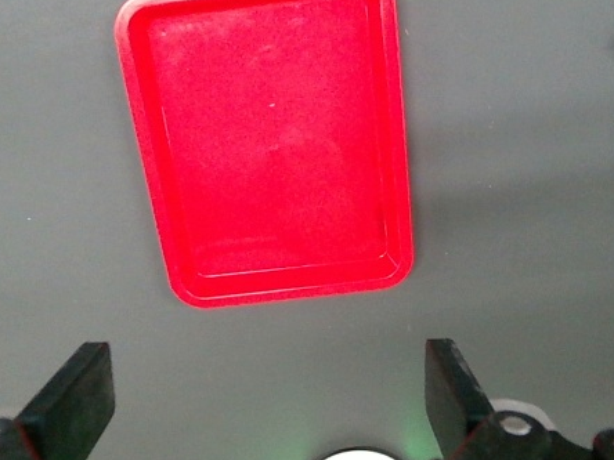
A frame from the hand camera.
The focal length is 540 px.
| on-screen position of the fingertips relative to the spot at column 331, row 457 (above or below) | above |
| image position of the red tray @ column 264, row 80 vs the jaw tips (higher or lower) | higher |
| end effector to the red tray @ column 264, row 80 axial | 38.8 cm |
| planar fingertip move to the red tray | left by 3.0 cm, up by 12.2 cm |
